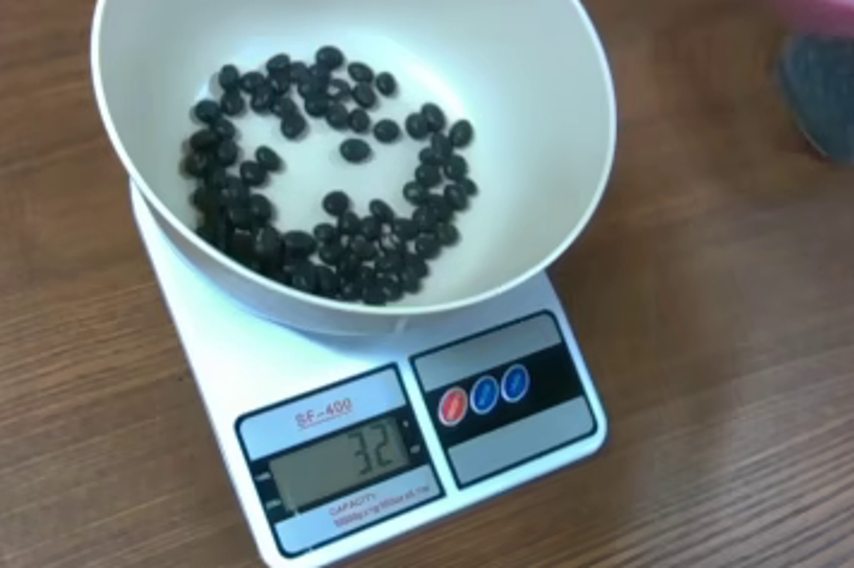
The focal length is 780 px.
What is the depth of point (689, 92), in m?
0.40
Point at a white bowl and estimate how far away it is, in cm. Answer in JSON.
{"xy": [478, 32], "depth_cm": 29.9}
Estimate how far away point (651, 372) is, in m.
0.35
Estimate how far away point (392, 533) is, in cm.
29.2
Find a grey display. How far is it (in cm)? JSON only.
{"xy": [361, 454], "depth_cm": 29.4}
